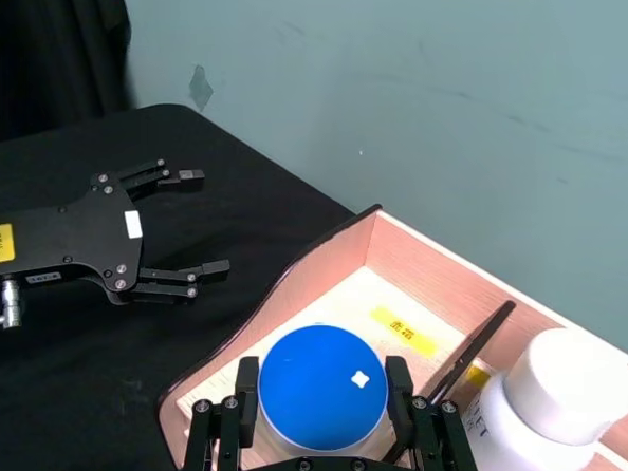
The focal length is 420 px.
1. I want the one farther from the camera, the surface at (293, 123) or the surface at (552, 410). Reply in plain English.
Farther: the surface at (293, 123)
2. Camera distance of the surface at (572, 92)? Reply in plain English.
The depth is 31.5 centimetres.
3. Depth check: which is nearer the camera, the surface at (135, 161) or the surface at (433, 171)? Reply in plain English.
The surface at (433, 171) is closest.
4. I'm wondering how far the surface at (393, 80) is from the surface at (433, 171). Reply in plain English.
Estimated: 10.0 centimetres.
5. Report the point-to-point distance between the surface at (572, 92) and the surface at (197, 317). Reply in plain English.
Best guess: 35.9 centimetres.
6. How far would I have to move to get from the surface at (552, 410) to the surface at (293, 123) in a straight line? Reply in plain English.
Close to 47.3 centimetres.
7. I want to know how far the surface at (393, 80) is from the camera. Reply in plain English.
Estimated at 41.9 centimetres.
